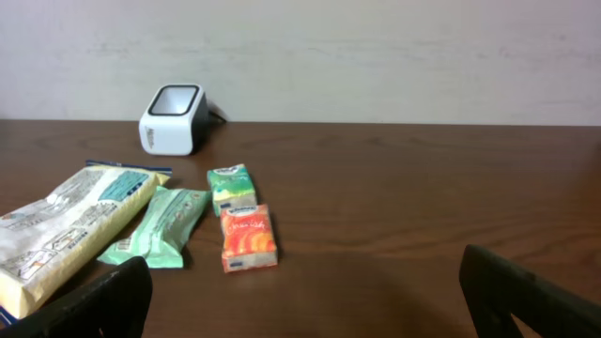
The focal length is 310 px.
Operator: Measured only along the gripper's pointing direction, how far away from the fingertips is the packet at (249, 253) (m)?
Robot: 0.156
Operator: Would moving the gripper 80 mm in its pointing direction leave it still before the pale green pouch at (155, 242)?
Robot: yes
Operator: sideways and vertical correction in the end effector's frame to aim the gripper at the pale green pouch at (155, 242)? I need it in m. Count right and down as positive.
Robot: [-0.137, 0.115]
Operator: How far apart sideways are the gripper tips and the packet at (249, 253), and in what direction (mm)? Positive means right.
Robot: -47
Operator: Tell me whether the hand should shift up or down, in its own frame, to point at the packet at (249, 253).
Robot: down
